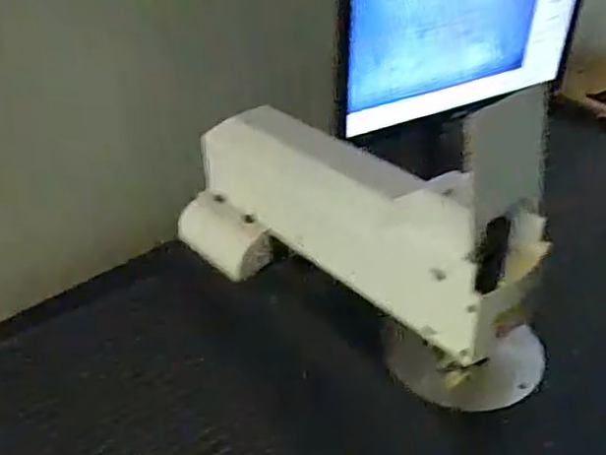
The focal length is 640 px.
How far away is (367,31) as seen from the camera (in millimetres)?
891

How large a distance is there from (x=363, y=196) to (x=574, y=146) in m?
0.798

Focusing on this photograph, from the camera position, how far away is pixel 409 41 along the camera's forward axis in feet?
3.044

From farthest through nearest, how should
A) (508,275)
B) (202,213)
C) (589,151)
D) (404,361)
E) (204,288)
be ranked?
1. (589,151)
2. (202,213)
3. (204,288)
4. (404,361)
5. (508,275)

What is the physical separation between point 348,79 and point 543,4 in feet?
1.235

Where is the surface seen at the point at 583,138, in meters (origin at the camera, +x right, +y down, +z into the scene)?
(0.576, -0.183, 1.306)

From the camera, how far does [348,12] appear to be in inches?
34.42

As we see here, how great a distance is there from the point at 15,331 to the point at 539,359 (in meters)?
0.625

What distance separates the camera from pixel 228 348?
76.2 centimetres

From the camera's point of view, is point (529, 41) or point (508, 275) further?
point (529, 41)

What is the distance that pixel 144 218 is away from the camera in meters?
1.137

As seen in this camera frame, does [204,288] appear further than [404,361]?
Yes

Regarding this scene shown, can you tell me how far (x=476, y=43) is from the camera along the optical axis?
99.8 centimetres

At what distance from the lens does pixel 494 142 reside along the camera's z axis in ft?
1.933

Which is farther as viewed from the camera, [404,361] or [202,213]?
[202,213]

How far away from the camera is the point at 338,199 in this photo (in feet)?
2.391

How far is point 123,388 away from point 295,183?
1.008 ft

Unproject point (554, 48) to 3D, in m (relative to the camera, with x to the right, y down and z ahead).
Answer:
(0.432, -0.307, 1.095)

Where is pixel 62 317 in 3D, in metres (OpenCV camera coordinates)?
(-0.303, 0.113, 0.802)

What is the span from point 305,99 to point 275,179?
1.604ft

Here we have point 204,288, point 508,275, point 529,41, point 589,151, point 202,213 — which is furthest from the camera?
point 589,151

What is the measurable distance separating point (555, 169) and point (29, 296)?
1073 mm

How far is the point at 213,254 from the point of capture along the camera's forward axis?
35.38 inches
